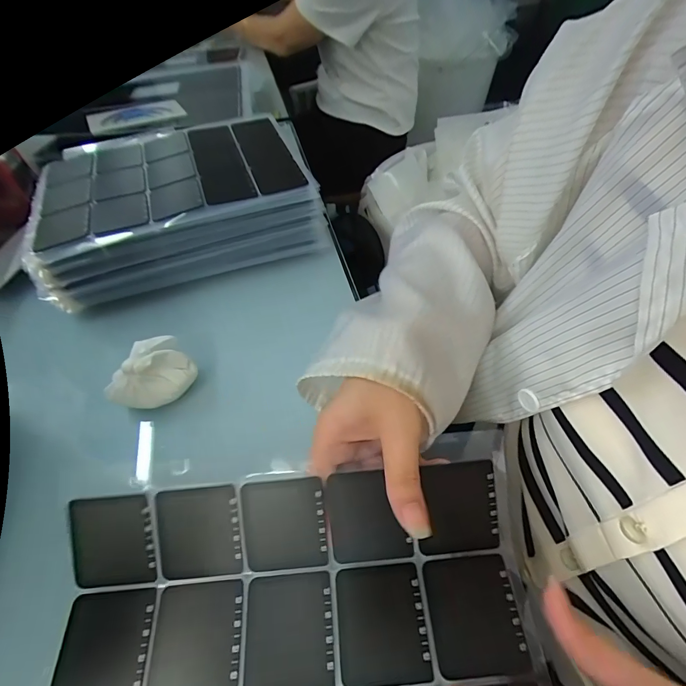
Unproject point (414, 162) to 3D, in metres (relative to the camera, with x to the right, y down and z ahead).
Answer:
(0.186, -0.467, 0.987)

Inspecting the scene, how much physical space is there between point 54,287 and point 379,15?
0.81m

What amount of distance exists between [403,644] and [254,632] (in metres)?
0.09

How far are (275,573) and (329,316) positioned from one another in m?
0.30

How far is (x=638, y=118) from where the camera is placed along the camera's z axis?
7.58 inches

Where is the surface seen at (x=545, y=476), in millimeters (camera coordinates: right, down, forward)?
(157, 103, 296)

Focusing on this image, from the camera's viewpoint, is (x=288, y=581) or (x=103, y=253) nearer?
(x=288, y=581)

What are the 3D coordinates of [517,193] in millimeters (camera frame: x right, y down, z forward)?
(120, -103, 261)

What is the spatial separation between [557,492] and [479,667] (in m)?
0.13

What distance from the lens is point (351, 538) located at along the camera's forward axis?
0.24 metres

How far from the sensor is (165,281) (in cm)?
38.9

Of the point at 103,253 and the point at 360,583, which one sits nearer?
the point at 360,583

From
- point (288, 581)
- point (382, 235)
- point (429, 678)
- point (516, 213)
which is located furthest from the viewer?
point (382, 235)

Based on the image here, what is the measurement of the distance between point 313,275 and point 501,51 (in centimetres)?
157.1

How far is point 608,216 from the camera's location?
0.21 metres

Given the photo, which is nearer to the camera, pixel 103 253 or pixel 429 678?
pixel 429 678

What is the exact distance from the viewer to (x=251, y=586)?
0.23 m

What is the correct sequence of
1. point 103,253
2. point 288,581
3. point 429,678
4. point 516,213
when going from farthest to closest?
point 103,253
point 516,213
point 288,581
point 429,678

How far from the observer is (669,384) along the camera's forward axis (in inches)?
7.39

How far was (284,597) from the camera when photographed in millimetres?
229

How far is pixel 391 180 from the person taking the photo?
3.141 ft

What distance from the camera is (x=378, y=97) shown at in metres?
0.99

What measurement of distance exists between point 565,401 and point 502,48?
173.8 centimetres
